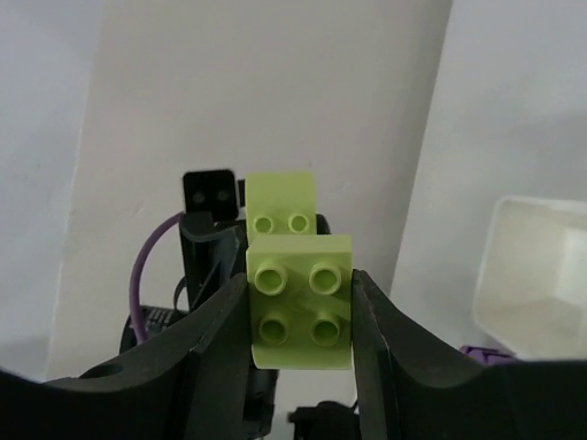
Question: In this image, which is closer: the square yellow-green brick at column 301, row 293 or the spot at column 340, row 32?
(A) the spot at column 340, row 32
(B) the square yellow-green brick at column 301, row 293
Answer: B

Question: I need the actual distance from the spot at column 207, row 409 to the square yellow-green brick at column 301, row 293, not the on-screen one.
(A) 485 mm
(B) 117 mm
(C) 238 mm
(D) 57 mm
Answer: D

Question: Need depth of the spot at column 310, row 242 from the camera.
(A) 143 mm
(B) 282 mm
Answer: A

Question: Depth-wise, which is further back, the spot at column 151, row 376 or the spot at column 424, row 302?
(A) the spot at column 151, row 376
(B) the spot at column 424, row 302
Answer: B

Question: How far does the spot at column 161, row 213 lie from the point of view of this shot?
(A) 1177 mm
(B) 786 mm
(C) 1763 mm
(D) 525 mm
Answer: B

